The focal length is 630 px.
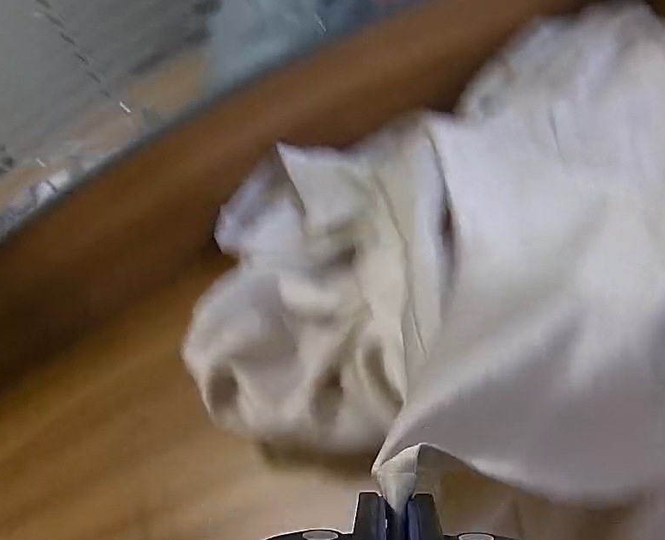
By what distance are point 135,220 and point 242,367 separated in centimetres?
22.9

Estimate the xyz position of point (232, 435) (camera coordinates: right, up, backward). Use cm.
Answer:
(-7.0, -11.3, -42.7)

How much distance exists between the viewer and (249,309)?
0.433 meters

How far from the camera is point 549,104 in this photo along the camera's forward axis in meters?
0.444

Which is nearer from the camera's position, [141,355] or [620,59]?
[620,59]

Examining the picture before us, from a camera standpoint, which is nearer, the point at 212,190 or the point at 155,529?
the point at 155,529

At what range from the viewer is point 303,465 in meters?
0.384

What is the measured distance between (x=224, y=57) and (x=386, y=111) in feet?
0.495

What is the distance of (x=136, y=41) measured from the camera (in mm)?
485

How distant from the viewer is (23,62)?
1.538 ft

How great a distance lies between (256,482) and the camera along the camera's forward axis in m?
0.389

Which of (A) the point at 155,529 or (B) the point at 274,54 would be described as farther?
(B) the point at 274,54

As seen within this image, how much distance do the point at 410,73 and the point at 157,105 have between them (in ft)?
0.717

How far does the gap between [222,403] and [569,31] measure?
15.68 inches

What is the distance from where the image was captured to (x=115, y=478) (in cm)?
44.6

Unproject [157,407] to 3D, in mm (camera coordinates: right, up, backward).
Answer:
(-138, -104, -479)

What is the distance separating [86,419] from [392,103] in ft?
1.250

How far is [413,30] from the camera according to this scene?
0.510 m

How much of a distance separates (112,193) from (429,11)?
316mm

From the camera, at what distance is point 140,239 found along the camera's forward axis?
58.2 centimetres

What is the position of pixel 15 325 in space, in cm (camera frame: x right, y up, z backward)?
(-32.9, -4.9, -59.8)
